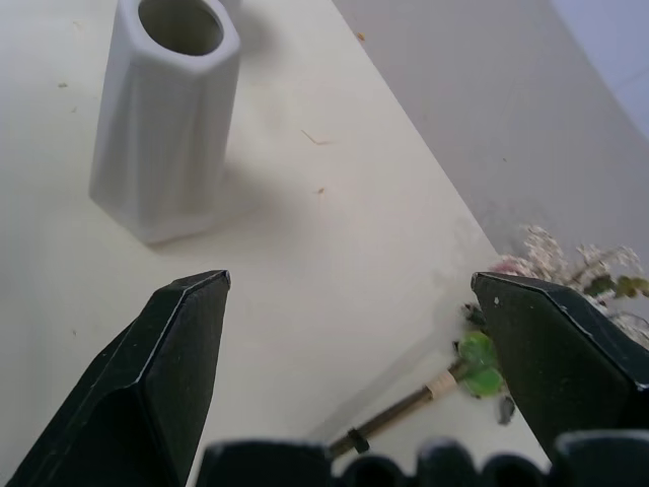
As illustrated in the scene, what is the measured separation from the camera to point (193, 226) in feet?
0.848

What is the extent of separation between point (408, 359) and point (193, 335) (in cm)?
26.8

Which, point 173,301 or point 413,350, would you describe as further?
point 413,350

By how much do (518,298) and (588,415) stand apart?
1.02 inches

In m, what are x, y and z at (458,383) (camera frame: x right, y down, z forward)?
(0.103, 0.105, 0.296)

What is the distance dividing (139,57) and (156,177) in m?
0.070

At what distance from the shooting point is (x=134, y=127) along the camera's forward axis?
174mm

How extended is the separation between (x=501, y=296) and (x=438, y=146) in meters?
0.353

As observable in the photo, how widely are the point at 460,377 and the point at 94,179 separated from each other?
0.278 meters

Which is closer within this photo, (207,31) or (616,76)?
(207,31)

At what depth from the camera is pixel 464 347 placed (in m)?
0.304

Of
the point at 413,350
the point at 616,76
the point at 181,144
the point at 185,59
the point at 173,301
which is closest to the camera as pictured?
the point at 173,301

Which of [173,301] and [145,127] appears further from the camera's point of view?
[145,127]

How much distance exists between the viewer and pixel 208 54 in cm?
14.9

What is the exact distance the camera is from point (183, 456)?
0.223ft

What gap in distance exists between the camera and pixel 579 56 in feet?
2.025

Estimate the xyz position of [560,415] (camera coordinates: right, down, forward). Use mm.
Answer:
(43, 31, 71)

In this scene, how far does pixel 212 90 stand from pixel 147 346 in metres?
0.124

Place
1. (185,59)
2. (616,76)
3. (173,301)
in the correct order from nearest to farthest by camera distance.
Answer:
1. (173,301)
2. (185,59)
3. (616,76)

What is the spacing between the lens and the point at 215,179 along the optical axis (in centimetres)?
22.5

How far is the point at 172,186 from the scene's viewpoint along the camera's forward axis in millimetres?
209

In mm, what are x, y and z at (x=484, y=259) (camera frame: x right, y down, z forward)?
(162, 17, 394)

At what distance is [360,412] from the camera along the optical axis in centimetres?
28.5
